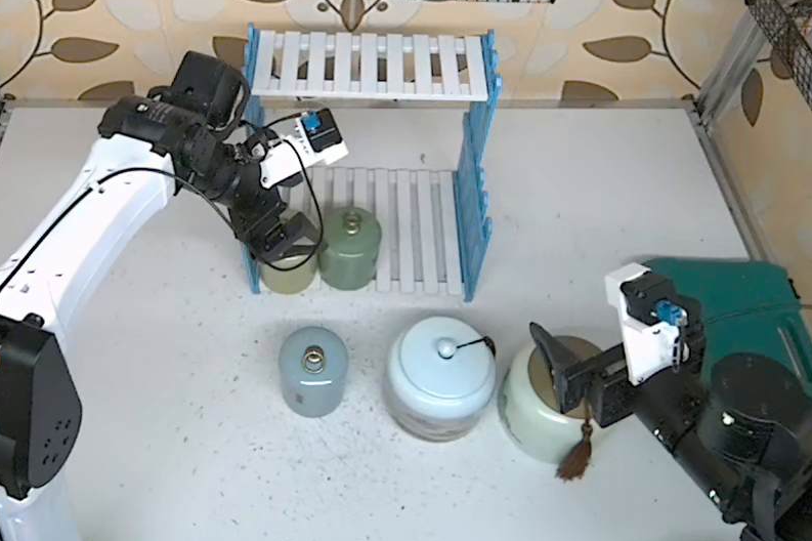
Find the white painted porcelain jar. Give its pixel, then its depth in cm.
(439, 371), 82.2 cm
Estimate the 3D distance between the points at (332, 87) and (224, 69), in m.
0.196
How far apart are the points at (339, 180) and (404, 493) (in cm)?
44.2
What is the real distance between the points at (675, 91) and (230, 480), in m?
0.930
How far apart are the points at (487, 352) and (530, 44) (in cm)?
54.1
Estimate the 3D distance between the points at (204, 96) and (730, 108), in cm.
95.8
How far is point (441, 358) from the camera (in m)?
0.823
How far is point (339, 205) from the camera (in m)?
1.087
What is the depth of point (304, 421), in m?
0.900
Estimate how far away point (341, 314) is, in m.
0.994
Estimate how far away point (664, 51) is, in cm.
118.5
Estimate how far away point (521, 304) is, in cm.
100.0
